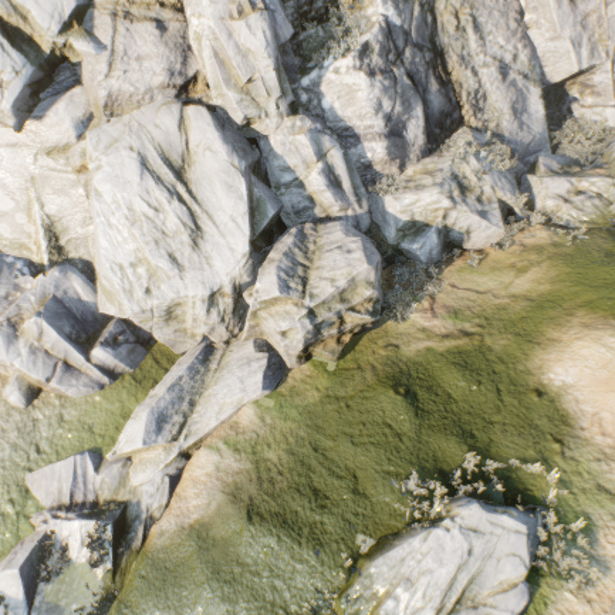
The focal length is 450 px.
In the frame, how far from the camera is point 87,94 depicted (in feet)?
40.2

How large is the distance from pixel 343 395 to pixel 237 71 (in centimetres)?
884

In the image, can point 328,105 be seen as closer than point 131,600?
No

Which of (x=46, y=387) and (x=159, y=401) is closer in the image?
(x=159, y=401)

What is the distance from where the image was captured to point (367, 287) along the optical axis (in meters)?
11.5

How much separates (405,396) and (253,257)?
5.09 meters

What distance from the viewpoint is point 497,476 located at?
9883 millimetres

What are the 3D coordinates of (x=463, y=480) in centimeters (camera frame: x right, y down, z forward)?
(311, 348, 995)

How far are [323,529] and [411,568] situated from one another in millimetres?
1816

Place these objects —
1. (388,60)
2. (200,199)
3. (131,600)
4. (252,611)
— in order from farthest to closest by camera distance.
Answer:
(388,60) > (200,199) > (131,600) > (252,611)

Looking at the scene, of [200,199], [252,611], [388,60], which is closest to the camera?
[252,611]

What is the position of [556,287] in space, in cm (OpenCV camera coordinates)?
(607, -55, 1194)

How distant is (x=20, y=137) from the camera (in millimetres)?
12186

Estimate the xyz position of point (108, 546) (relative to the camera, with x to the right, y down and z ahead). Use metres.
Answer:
(-4.75, 5.62, 10.83)

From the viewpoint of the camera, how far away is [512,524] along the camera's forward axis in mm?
9061

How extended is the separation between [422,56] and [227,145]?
6.54 m

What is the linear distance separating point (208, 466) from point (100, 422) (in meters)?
3.63

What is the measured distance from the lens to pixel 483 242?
525 inches

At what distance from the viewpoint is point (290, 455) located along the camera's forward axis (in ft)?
36.1

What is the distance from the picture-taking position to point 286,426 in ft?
37.6

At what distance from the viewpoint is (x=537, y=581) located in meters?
8.81

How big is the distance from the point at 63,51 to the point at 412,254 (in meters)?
11.5

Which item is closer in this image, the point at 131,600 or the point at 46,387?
the point at 131,600
